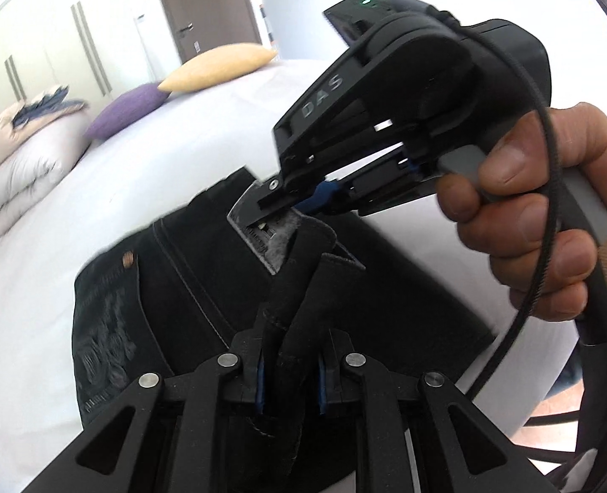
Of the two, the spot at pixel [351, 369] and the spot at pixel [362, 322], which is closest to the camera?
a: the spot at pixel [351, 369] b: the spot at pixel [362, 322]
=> a
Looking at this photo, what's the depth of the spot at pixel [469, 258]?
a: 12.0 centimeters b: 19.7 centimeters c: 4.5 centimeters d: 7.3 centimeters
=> b
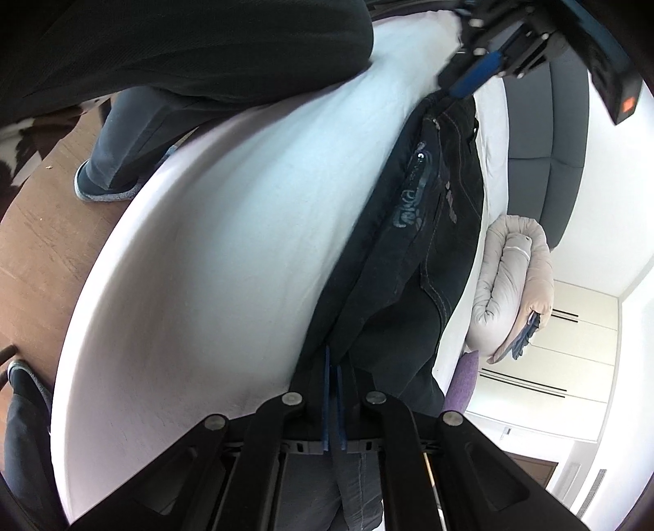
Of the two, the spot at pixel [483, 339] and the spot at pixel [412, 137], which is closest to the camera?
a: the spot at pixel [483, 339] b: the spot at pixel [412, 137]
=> b
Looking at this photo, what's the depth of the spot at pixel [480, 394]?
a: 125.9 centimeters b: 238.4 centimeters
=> b
